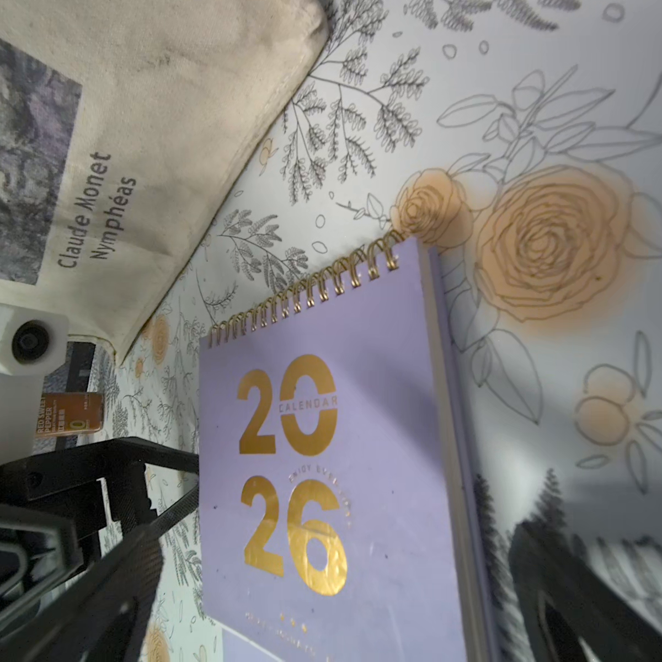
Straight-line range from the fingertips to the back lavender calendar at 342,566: 36 mm.
